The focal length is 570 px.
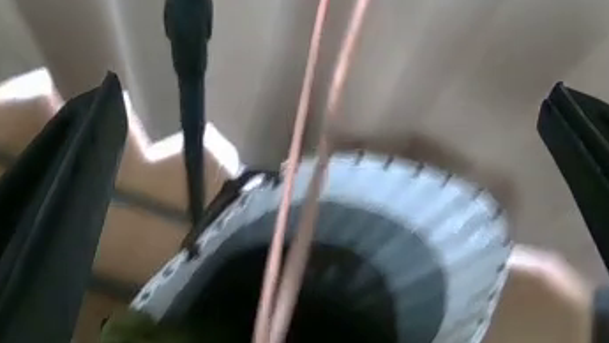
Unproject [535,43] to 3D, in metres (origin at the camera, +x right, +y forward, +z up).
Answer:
(0.294, 0.717, 0.162)

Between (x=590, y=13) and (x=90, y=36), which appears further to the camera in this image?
(x=90, y=36)

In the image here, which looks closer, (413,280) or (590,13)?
(590,13)

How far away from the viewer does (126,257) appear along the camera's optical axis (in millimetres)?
1044

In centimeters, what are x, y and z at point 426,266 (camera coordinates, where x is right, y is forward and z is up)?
(18.2, 86.6, -14.0)

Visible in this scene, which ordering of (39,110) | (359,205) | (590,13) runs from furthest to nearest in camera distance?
(39,110) > (359,205) > (590,13)

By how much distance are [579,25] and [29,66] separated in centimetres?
90.7

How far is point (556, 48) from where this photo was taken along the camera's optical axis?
71.4 cm

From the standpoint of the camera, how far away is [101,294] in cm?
101.9

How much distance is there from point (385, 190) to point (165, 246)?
18.20 inches

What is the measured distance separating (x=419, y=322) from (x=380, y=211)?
0.576 feet

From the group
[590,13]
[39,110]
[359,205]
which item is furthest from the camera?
[39,110]

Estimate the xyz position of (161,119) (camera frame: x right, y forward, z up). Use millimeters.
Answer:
(-271, 1085, 100)

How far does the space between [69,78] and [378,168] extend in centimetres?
62.6

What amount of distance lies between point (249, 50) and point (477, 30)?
0.325 meters

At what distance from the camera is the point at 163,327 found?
68.9 cm

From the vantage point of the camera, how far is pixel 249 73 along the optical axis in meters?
0.901

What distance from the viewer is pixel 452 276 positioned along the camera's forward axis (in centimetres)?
81.7

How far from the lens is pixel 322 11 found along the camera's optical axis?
69.5 centimetres

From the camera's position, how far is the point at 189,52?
0.374 metres

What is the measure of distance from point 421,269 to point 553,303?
0.409 m

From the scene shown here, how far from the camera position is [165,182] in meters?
1.092
